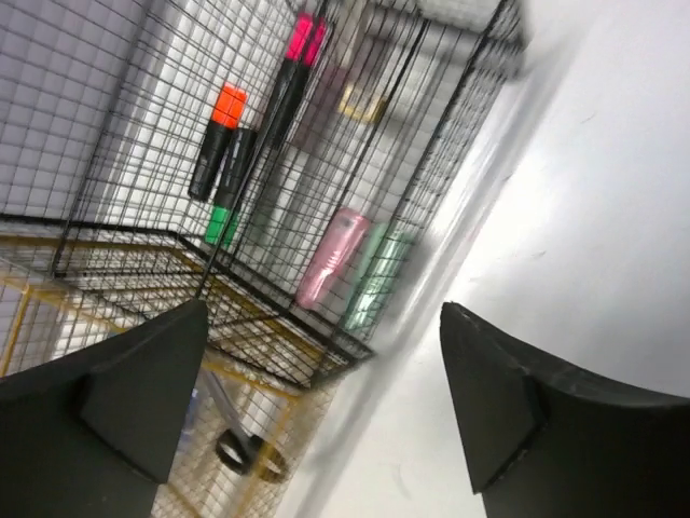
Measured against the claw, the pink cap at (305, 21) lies left.
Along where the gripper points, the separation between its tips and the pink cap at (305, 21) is twenty-eight centimetres.
